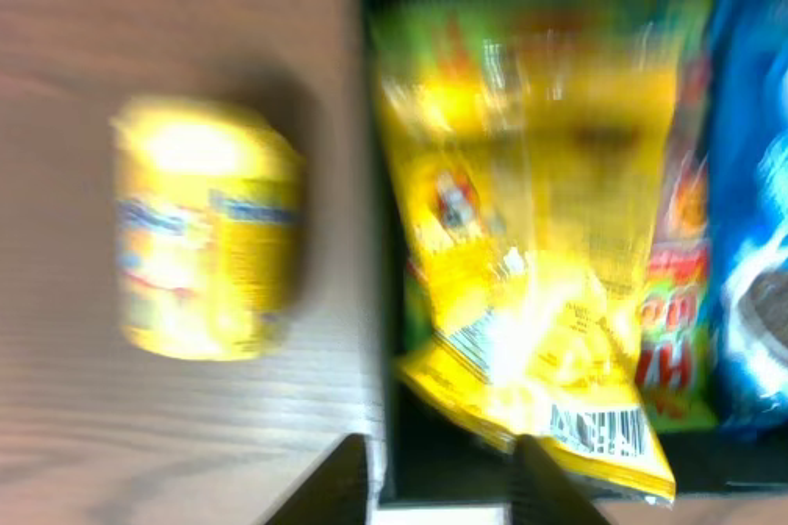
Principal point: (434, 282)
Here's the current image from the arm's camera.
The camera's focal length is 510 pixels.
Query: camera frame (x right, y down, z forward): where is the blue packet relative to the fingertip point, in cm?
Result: [13.2, -11.8, 9.5]
